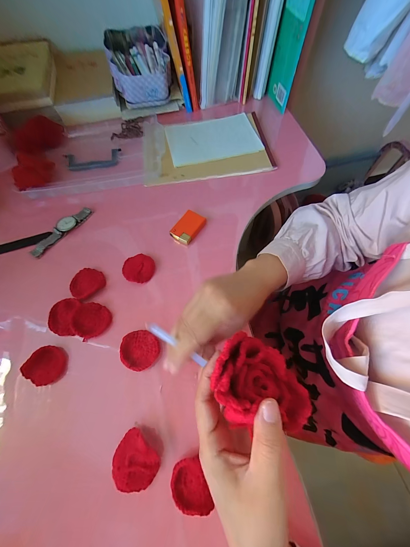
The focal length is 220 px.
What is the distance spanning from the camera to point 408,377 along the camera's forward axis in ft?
0.608

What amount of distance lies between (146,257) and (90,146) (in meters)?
0.323

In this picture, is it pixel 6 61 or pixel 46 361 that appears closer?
pixel 46 361

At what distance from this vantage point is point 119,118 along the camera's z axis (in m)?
0.507

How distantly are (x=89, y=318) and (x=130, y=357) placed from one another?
8.2 cm

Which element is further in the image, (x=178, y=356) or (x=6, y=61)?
(x=6, y=61)

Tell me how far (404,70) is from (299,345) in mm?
621

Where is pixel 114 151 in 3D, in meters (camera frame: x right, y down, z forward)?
(-0.193, -0.261, 0.461)

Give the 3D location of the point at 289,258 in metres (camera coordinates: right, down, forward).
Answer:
(0.108, -0.019, 0.277)

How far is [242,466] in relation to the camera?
16.9 centimetres

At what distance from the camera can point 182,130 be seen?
1.573 ft

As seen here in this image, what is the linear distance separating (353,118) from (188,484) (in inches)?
50.64

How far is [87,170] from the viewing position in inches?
16.94

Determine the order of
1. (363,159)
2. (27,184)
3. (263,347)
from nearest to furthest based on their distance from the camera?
1. (263,347)
2. (27,184)
3. (363,159)

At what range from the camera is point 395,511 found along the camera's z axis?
74.5 centimetres

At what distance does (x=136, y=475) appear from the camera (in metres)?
0.224

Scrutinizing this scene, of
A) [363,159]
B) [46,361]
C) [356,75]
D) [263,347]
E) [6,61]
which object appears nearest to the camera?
[263,347]

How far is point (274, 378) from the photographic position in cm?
18.9

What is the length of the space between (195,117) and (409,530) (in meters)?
1.409

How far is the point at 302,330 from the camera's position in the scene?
376mm

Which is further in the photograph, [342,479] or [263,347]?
[342,479]

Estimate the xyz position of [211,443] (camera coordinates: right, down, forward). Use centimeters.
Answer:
(0.5, 13.9, 17.6)

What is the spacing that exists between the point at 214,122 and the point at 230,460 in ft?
1.902
